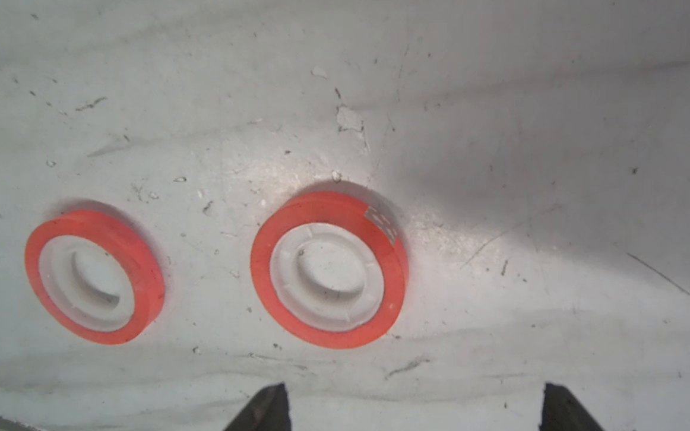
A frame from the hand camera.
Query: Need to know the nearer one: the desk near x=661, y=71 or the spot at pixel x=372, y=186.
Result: the desk near x=661, y=71
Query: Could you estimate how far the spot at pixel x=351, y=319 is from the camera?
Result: 14.9 centimeters
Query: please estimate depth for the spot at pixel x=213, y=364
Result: 18.2 centimeters
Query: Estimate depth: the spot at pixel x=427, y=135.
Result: 11.7 centimeters
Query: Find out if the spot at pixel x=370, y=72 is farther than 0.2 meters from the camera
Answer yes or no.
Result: no
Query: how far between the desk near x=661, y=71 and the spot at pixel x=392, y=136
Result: 7.6 centimeters
